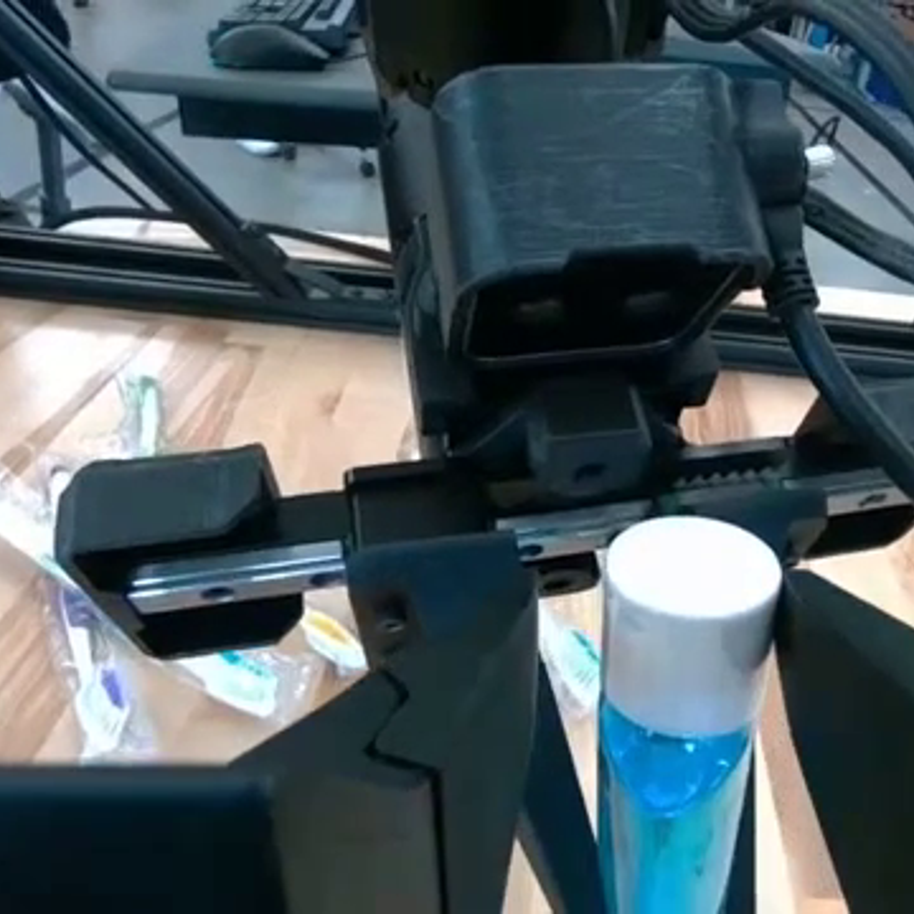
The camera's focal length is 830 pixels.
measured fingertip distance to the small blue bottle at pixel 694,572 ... 0.3 in
